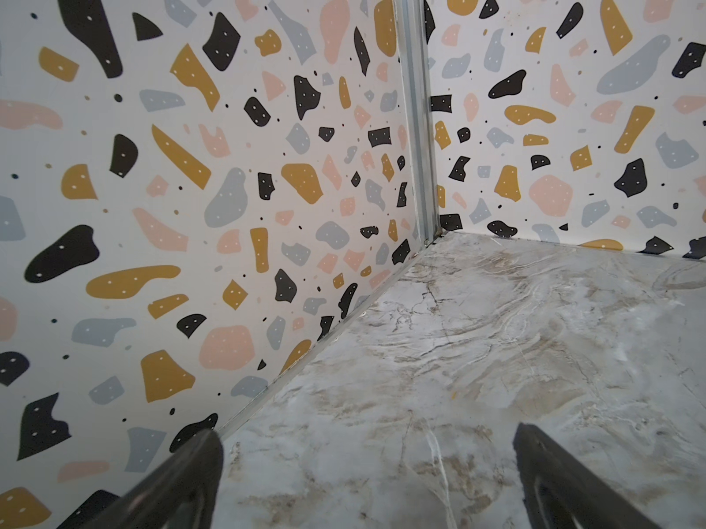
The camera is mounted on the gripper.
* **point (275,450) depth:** 0.25 m
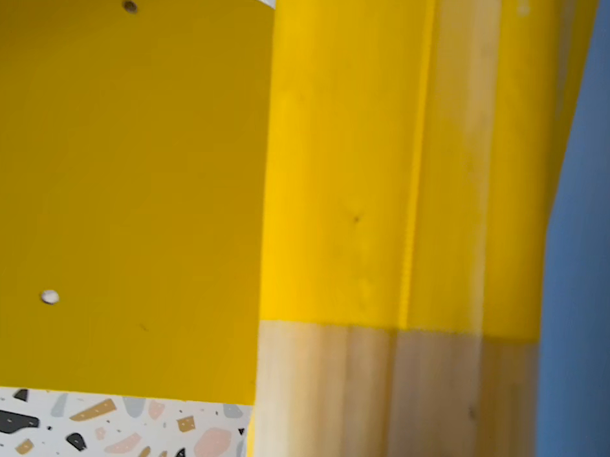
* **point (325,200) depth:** 0.07 m
